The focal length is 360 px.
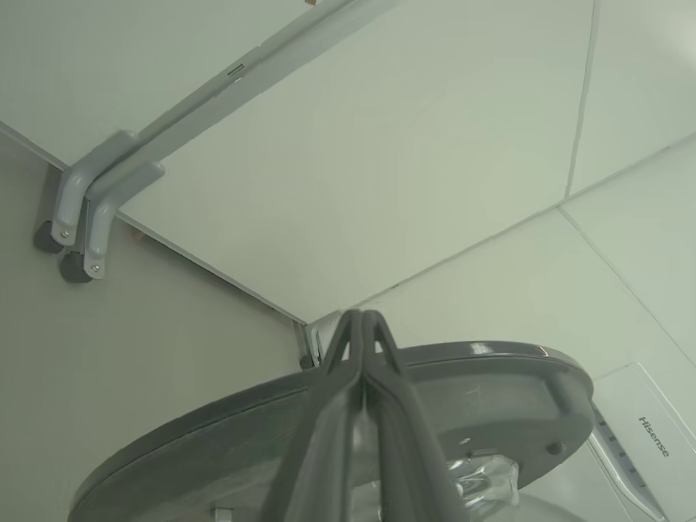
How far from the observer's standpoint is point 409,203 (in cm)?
103.0

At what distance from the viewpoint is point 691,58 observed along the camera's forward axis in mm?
857

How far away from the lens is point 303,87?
0.718m

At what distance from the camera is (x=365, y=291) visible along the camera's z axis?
1.342 m

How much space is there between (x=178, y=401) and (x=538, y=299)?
3.473ft

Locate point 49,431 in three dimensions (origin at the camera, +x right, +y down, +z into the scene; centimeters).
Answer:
(-43.9, 25.0, 50.3)

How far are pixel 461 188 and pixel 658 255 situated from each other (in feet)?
2.128

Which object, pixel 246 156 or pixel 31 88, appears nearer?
pixel 31 88

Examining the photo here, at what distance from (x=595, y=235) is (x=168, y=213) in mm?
1272

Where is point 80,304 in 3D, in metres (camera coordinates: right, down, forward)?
(-0.506, 0.082, 0.670)

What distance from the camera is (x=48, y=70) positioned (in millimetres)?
598

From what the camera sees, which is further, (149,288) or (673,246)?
(673,246)

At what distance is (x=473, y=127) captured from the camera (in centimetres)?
87.1

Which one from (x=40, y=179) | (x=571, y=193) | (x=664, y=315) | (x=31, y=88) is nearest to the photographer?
(x=31, y=88)

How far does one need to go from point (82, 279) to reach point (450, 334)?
1025 mm

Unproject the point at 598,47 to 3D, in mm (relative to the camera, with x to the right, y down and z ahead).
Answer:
(553, -472, 770)

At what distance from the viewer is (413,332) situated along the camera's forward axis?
1.252 m

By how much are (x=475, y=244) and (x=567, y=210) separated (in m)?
0.322

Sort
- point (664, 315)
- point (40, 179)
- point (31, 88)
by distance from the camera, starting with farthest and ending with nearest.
point (664, 315) > point (40, 179) > point (31, 88)

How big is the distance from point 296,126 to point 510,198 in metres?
0.719

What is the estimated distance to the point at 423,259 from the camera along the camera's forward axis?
128.1 cm

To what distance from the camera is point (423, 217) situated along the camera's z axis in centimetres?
109.3
